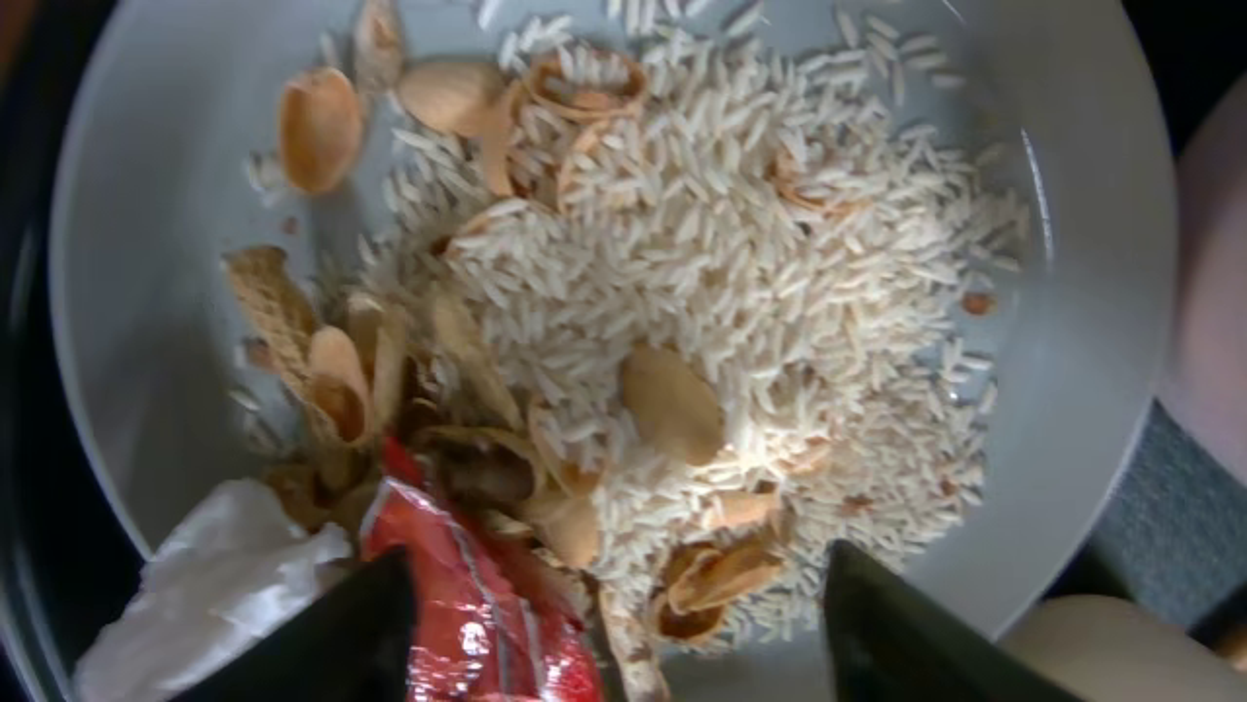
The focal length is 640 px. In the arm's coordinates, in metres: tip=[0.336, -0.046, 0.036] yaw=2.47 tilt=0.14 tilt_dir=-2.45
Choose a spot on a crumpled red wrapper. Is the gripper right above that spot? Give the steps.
Crumpled red wrapper: pixel (490, 624)
Where the gripper would land: (616, 511)
Error right in the image ≈ -0.019 m
Error up in the image ≈ -0.009 m
Image right, in the arm's axes = (cos(yaw), sin(yaw)) = (cos(2.47), sin(2.47)) = (-0.783, 0.622)
Image up, in the arm's axes = (-sin(yaw), cos(yaw)) = (-0.622, -0.783)
Move = error right * image right + error up * image up = -0.019 * (-0.783, 0.622) + (-0.009) * (-0.622, -0.783) = (0.020, -0.005) m
Target = tip + move = (0.336, -0.046) + (0.020, -0.005) = (0.356, -0.051) m
Length of the move = sqrt(0.020^2 + (-0.005)^2) = 0.021 m
Lined up (within 0.02 m)? 0.021 >= 0.02, so no
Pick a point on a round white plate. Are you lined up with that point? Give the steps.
Round white plate: pixel (1092, 293)
Where the gripper would land: (616, 511)
Error right in the image ≈ 0.087 m
Error up in the image ≈ 0.037 m
Image right, in the arm's axes = (cos(yaw), sin(yaw)) = (cos(2.47), sin(2.47)) = (-0.783, 0.622)
Image up, in the arm's axes = (-sin(yaw), cos(yaw)) = (-0.622, -0.783)
Move = error right * image right + error up * image up = 0.087 * (-0.783, 0.622) + 0.037 * (-0.622, -0.783) = (-0.091, 0.025) m
Target = tip + move = (0.336, -0.046) + (-0.091, 0.025) = (0.245, -0.021) m
Length of the move = sqrt((-0.091)^2 + 0.025^2) = 0.094 m
Lined up (within 0.02 m)? 0.094 >= 0.02, so no
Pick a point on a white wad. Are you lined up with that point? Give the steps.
White wad: pixel (217, 587)
Where the gripper would land: (616, 511)
Error right in the image ≈ -0.064 m
Error up in the image ≈ -0.006 m
Image right, in the arm's axes = (cos(yaw), sin(yaw)) = (cos(2.47), sin(2.47)) = (-0.783, 0.622)
Image up, in the arm's axes = (-sin(yaw), cos(yaw)) = (-0.622, -0.783)
Move = error right * image right + error up * image up = -0.064 * (-0.783, 0.622) + (-0.006) * (-0.622, -0.783) = (0.054, -0.035) m
Target = tip + move = (0.336, -0.046) + (0.054, -0.035) = (0.390, -0.081) m
Length of the move = sqrt(0.054^2 + (-0.035)^2) = 0.064 m
Lined up (within 0.02 m)? 0.064 >= 0.02, so no
